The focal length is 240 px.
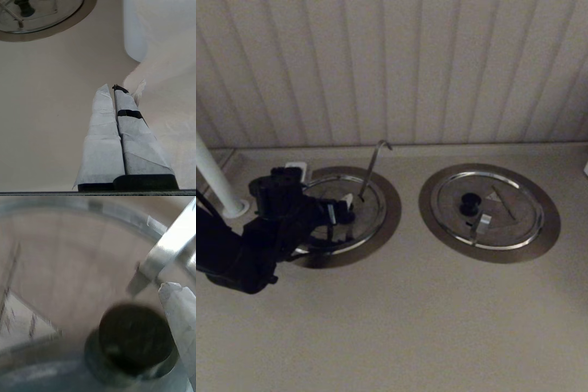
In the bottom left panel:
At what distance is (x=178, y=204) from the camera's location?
0.778 feet

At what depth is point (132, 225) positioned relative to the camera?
210 millimetres

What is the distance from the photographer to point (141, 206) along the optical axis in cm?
21.7

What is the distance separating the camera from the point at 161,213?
0.220m

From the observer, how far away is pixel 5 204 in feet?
0.589

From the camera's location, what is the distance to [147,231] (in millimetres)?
209

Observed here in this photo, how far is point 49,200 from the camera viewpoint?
19.5cm
